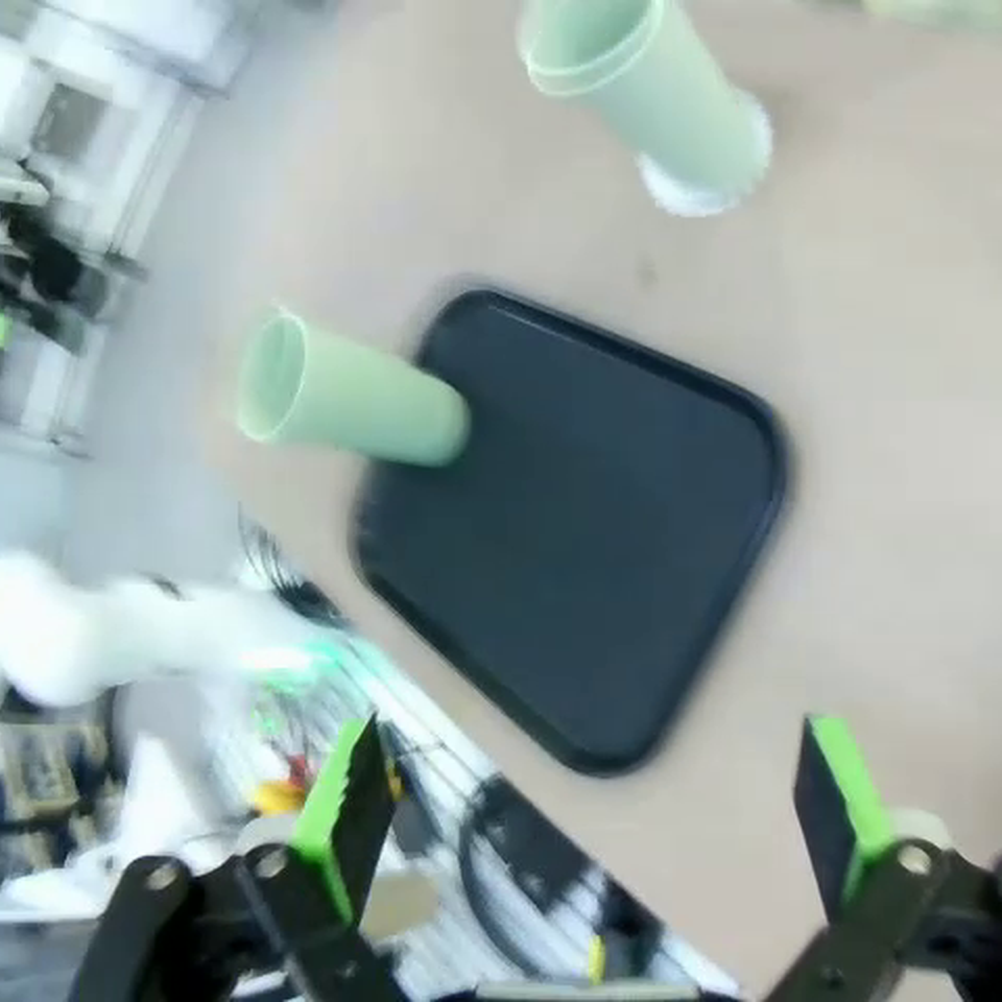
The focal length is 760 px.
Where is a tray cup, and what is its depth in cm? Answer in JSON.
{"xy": [341, 397], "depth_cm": 47.3}
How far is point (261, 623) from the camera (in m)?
0.846
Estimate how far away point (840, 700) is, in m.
0.394
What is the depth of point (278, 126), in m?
2.564
